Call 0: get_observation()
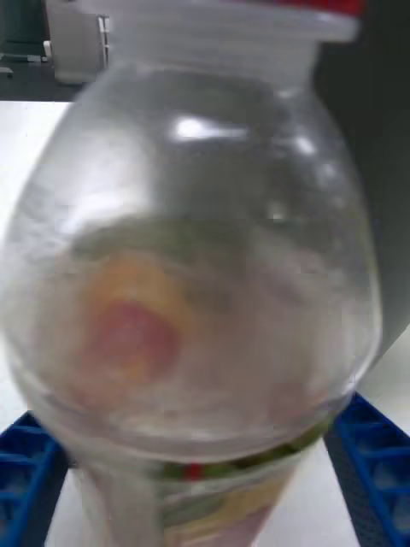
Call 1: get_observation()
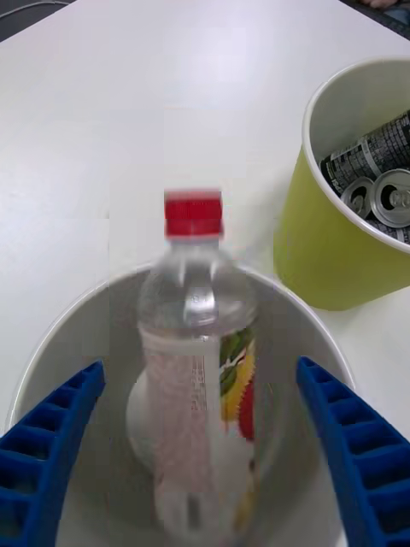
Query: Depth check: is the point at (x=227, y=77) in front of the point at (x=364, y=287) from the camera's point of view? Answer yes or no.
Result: No
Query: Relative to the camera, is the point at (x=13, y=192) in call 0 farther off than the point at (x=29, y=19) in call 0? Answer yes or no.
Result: No
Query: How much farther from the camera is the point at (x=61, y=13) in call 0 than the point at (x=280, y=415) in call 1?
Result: 228.9 centimeters
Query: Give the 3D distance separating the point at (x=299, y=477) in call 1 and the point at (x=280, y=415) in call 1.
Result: Around 5.7 centimeters
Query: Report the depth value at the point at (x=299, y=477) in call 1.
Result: Around 23.2 centimeters
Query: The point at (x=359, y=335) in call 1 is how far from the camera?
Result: Around 44.1 centimeters
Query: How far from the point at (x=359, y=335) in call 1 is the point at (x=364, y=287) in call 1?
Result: Around 13.3 centimeters
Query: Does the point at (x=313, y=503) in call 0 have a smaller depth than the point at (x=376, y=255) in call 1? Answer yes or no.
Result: Yes
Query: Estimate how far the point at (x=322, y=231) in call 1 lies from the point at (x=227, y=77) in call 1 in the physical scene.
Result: Around 44.3 centimeters
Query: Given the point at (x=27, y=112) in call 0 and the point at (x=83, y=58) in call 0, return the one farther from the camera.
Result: The point at (x=83, y=58) in call 0
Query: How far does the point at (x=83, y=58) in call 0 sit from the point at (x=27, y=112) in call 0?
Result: Around 263.9 centimeters
